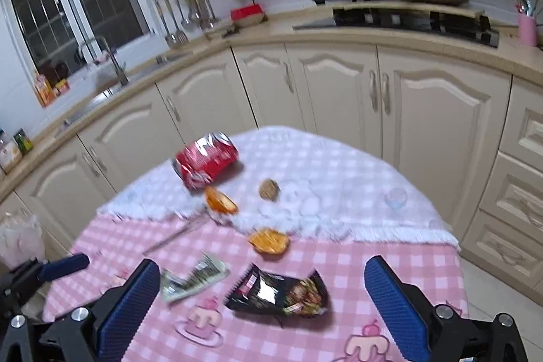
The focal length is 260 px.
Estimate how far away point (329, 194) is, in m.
0.298
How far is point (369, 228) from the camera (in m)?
0.246
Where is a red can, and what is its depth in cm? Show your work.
Pixel: (202, 161)
Opposite edges: (180, 177), (231, 142)
Span in pixels = sqrt((231 - 180)^2 + (177 - 142)^2) = 62 px
True span ≈ 9.1 cm
Depth = focal length * true span / span in pixels = 260 * 9.1 / 62 = 38.2 cm
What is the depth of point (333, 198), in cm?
29.3
